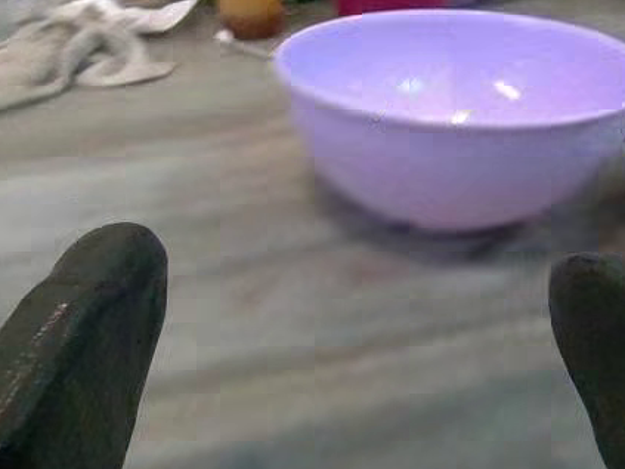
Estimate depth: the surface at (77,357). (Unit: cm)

6.6 cm from the camera.

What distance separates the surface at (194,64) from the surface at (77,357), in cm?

Roughly 39.3 cm.

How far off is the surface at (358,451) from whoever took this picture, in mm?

Roughly 161 mm from the viewpoint.

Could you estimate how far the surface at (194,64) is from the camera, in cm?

I'd say 43.0 cm.

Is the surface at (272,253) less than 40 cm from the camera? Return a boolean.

true

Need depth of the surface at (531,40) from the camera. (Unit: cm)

27.2 cm.

